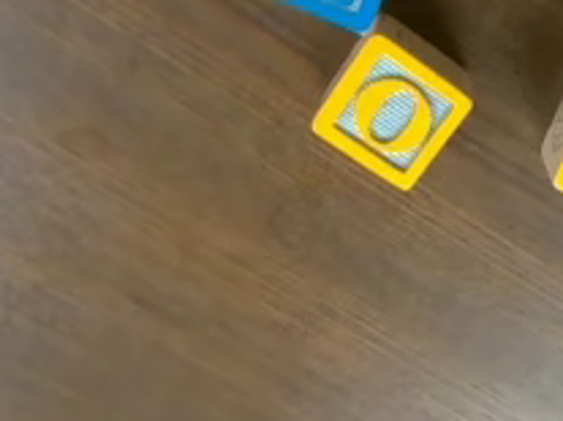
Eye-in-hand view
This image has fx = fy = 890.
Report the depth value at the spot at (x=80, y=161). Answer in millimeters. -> 276 millimeters
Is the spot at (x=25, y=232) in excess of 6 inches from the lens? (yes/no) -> yes
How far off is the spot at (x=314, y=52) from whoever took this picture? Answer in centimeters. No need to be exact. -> 25 centimeters
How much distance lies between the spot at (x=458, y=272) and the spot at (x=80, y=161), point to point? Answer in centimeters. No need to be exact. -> 12 centimeters
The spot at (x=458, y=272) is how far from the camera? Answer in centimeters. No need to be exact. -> 27 centimeters
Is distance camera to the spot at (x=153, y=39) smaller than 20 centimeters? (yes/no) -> no
